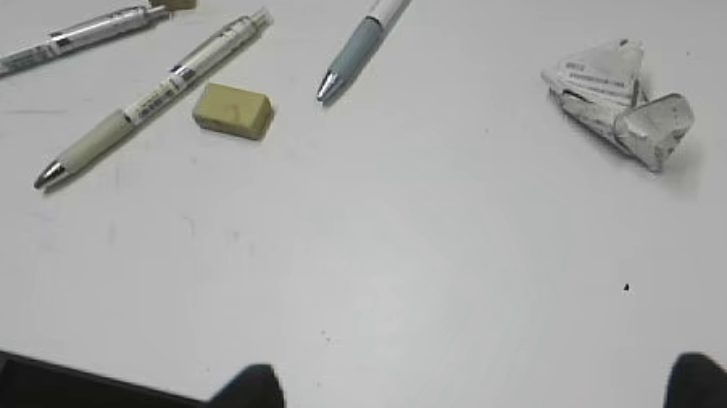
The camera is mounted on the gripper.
Next, the distance between the pen @ x=234, y=34 and the eraser @ x=228, y=110. In mm, please. A rough figure will do. Answer in JSON. Answer: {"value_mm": 51}
How wide is the eraser @ x=228, y=110 where the fingers would close on it? In mm, please. A rough figure will do. Answer in JSON. Answer: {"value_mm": 23}
How long is the eraser @ x=228, y=110 from one end to the other? In mm, please. A rough figure will do. Answer in JSON. Answer: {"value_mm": 35}
The pen @ x=234, y=34 — depth? In mm, please. A rough figure will do. Answer in JSON. Answer: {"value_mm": 416}
